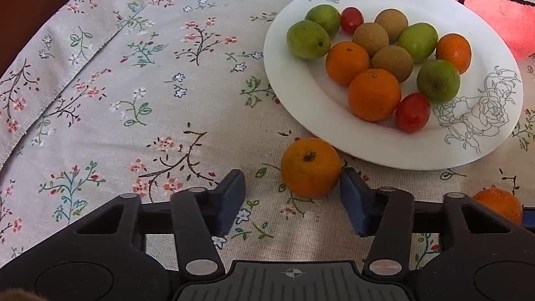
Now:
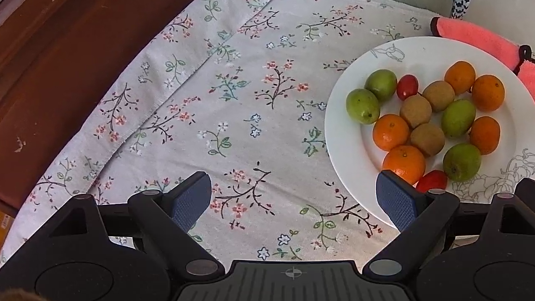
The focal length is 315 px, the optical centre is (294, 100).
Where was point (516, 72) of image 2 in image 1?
[461, 1]
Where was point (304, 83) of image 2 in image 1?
[231, 36]
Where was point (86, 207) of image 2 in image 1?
on the gripper
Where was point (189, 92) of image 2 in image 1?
[97, 67]
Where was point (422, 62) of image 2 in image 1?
[359, 4]
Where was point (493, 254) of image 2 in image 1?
on the gripper
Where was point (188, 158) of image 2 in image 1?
[100, 136]
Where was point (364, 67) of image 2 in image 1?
[299, 8]
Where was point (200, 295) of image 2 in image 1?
on the gripper
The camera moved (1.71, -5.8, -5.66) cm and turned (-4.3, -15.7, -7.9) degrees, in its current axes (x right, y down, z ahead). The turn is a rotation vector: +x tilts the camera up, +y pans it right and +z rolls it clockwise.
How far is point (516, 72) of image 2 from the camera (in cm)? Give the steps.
Same point in image 1: (461, 1)
Lens distortion: too large to triangulate
Depth ≈ 26.4 cm
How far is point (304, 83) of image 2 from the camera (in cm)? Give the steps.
Same point in image 1: (231, 36)
Lens distortion: small
Without the rotation = (231, 36) rotated by (4.3, 15.7, 7.9) degrees = (329, 10)
Disparity in y = 10 − 83 = -73 px
Pixels from centre = 10 − 100 = -90 px
Depth = (focal length × move down − pixels from centre × move ahead) / disparity = (315 × (-5.8) − (-90) × (-5.66)) / (-73) = (-1827 − 509.4) / (-73) = -2336.4 / (-73) = 32.0 cm
